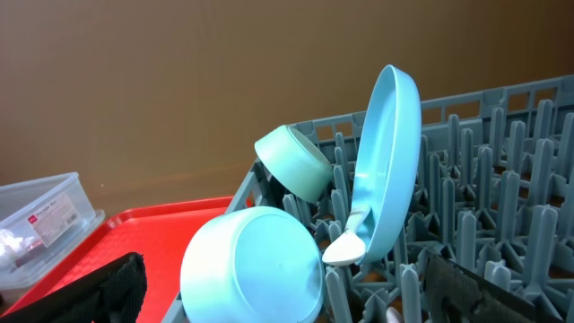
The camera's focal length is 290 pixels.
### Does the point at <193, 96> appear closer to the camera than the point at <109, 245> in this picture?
no

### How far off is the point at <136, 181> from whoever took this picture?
72.1 cm

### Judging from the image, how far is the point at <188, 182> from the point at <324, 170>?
37.6 cm

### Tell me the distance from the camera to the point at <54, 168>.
75.5 cm

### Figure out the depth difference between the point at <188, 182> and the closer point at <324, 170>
27.0 cm

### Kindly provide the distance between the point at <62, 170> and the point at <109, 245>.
41.4 cm

